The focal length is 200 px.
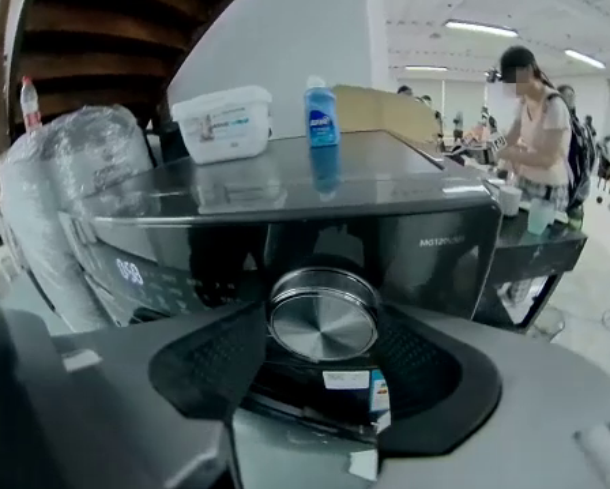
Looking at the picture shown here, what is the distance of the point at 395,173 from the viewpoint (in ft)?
0.395

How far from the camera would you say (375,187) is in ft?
0.410

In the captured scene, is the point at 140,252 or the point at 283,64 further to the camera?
the point at 283,64

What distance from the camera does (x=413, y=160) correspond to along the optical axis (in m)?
0.162

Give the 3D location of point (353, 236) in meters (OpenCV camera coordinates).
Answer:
(0.024, -0.004, 0.102)

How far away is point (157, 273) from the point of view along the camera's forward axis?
0.151 m

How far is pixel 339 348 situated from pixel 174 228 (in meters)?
0.126

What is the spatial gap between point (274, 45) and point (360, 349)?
1722mm

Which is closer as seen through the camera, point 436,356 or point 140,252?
point 436,356

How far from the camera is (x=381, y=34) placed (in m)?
1.162

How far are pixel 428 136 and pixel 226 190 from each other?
33.17 inches

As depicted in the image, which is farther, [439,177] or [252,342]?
[439,177]

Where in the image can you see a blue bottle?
(320, 112)

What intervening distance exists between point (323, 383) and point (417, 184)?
0.612ft

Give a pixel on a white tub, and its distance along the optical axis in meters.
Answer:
(222, 123), 0.274 meters

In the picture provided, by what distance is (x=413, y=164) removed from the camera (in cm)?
14.9

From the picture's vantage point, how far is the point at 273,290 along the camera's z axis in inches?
4.87

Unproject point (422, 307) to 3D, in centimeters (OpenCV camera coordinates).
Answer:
(7.2, 4.2, 11.7)

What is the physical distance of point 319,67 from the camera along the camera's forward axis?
109.0cm

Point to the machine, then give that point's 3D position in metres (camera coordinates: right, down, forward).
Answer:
(335, 170), at (0.021, -0.051, 0.136)
